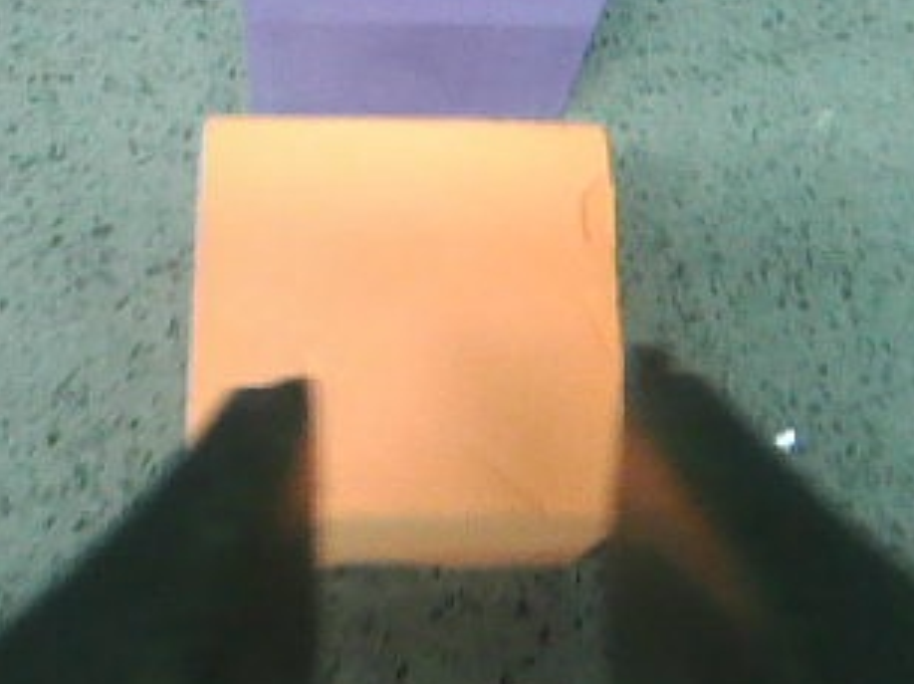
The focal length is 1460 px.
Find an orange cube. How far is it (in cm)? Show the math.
Position in the image: (419, 267)
Edges: (192, 340), (619, 340)
Apparent size = 619 - 192 = 427 px
Physical size ~ 6.2 cm
Depth = focal length * physical size / apparent size = 1460 * 6.2 / 427 = 21.2 cm
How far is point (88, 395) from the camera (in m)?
0.262
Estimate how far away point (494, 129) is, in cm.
22.5
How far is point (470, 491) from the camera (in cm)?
20.3
